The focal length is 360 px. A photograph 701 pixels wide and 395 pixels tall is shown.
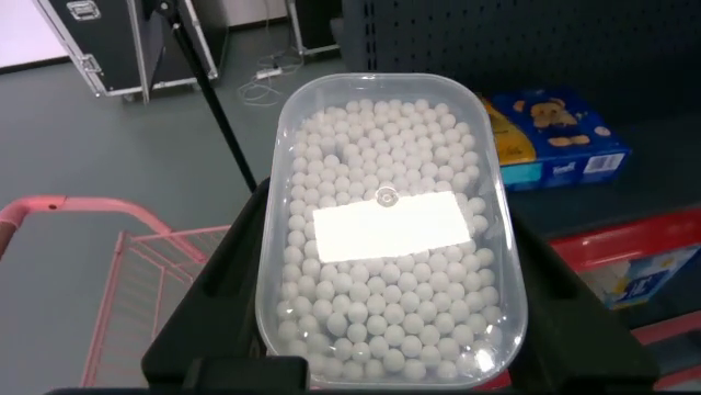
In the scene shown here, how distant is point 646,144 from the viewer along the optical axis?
1.570ft

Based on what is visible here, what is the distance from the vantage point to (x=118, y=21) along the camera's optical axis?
1931 mm

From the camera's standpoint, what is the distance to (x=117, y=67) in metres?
2.106

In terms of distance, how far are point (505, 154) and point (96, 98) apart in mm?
2841

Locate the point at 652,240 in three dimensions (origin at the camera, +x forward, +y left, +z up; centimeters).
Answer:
(39.0, -33.3, -3.9)

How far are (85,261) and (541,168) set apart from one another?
1833mm

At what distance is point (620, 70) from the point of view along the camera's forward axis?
61.9 centimetres

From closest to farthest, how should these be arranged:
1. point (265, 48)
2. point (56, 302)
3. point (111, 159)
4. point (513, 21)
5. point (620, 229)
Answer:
1. point (620, 229)
2. point (513, 21)
3. point (56, 302)
4. point (111, 159)
5. point (265, 48)

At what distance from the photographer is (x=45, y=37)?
2615 millimetres

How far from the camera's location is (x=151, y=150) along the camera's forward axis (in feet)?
6.709

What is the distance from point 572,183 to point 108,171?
7.243 feet

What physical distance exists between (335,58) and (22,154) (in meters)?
1.985

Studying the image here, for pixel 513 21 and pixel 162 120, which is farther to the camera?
pixel 162 120

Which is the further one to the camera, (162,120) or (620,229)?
(162,120)

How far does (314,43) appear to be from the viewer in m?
2.326

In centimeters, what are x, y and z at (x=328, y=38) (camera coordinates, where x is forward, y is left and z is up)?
(231.1, 13.3, 106.5)

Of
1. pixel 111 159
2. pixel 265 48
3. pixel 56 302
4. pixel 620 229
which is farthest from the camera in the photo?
pixel 265 48

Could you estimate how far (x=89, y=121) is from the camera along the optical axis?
89.31 inches

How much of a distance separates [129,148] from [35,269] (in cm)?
79.4

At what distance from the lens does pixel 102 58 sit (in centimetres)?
205.5

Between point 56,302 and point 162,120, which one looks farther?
point 162,120

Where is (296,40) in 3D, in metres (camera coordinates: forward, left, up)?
(2.315, 0.338, 1.061)

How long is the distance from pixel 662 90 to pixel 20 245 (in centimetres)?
231.3
